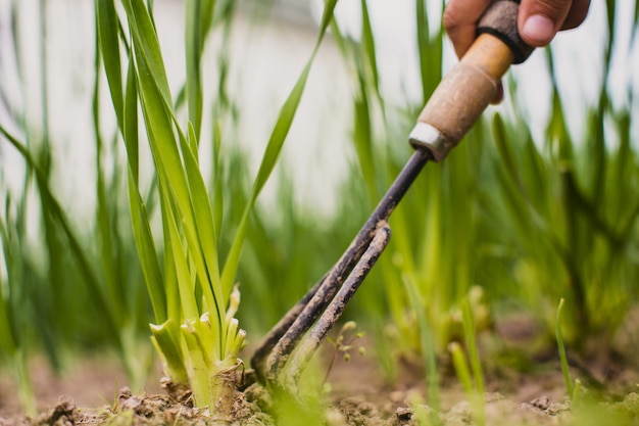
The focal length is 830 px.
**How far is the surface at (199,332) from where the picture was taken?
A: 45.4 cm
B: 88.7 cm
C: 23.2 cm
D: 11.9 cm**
A

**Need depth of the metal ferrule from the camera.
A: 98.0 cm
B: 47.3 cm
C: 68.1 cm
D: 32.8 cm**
B

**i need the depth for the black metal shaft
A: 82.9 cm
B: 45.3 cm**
B

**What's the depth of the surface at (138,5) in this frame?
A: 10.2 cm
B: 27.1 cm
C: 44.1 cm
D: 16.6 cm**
C

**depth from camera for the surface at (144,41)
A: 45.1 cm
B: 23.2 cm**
A

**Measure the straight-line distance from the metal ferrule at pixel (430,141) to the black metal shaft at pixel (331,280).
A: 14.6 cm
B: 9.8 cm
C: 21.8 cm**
B

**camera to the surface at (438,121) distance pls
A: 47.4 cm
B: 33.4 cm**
A

